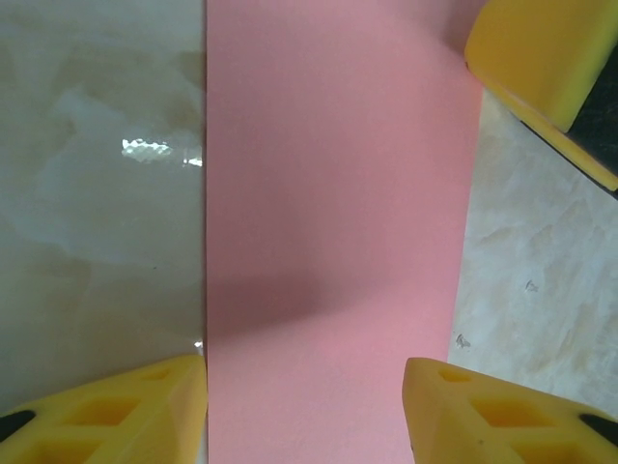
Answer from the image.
How far off is the pink paper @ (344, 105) from whoever took this picture? [centimeters] Roughly 9.9 cm.
State the lateral offset of the pink paper with respect to the gripper tips. [centimeters] Right 1.0 cm.
